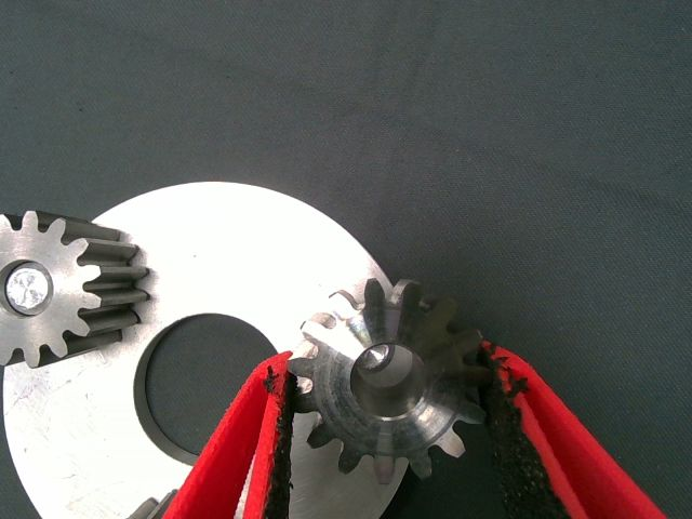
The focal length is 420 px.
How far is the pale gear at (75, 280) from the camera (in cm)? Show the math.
True span ~ 3.8 cm
Edges: (75, 220), (75, 355)
Span in pixels = 355 - 220 = 135 px
Depth = focal length * true span / span in pixels = 420 * 3.8 / 135 = 11.8 cm
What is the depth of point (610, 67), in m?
0.153
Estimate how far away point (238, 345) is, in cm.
14.4
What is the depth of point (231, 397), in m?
0.144
